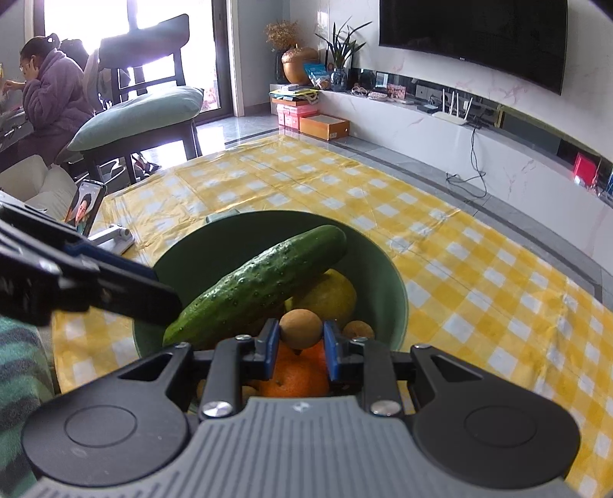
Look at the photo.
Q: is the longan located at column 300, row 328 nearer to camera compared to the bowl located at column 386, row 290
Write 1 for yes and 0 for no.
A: 1
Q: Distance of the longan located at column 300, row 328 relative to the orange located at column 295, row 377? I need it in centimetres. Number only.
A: 4.2
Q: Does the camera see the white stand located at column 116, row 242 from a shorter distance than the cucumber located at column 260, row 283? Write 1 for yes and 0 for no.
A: 0
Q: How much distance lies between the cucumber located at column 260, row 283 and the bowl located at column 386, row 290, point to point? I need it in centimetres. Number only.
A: 9.7
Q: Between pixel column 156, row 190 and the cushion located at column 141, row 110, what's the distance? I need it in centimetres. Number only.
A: 45.7
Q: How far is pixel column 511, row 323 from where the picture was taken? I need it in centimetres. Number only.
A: 25.2
